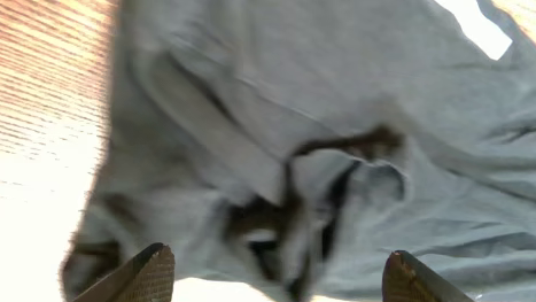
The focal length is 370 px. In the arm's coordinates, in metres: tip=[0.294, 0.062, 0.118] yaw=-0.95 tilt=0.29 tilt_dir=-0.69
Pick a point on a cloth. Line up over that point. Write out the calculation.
Cloth: at (334, 137)
Going straight down, the gripper lands at: (215, 108)
Error right in the picture ≈ 0.075 m
Error up in the picture ≈ -0.027 m
Picture right, in the arm's axes = (cos(yaw), sin(yaw)) = (cos(-0.95), sin(-0.95)) = (0.582, -0.813)
Picture up, in the arm's axes = (-sin(yaw), cos(yaw)) = (0.813, 0.582)
Move = error right * picture right + error up * picture up = 0.075 * (0.582, -0.813) + (-0.027) * (0.813, 0.582) = (0.022, -0.077) m
Target = tip + move = (0.294, 0.062) + (0.022, -0.077) = (0.316, -0.015) m
Distance to move = sqrt(0.022^2 + (-0.077)^2) = 0.080 m
Lined up before moving (within 0.02 m)? 0.080 >= 0.02, so no
